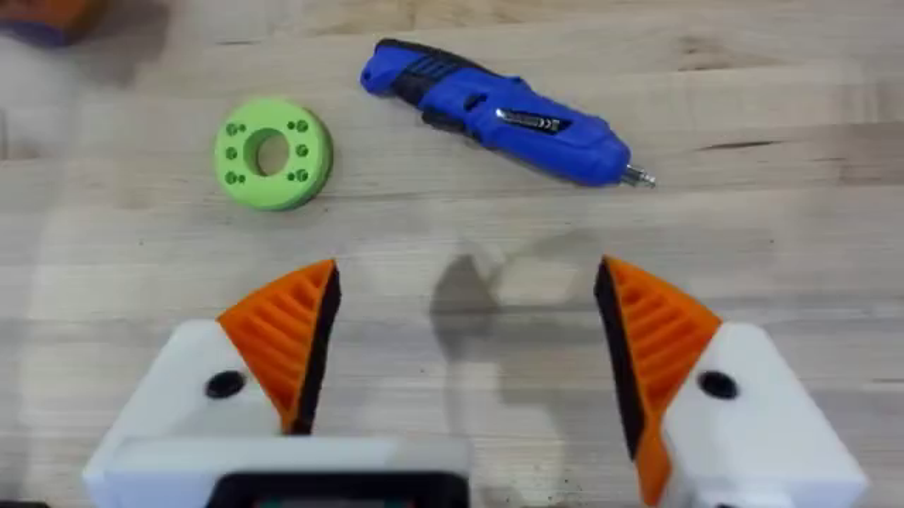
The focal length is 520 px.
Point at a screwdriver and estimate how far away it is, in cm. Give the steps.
Pixel: (475, 103)
Opposite edges: (370, 59), (643, 169)
Span in the image = √((643 - 370)² + (169 - 59)²) = 294 px
Real span ≈ 22.1 cm
Distance = focal length · real span / span in the image = 520 · 22.1 / 294 = 39.1 cm
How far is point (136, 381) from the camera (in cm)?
42.8
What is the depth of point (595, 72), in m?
0.396
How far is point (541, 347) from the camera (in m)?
0.391
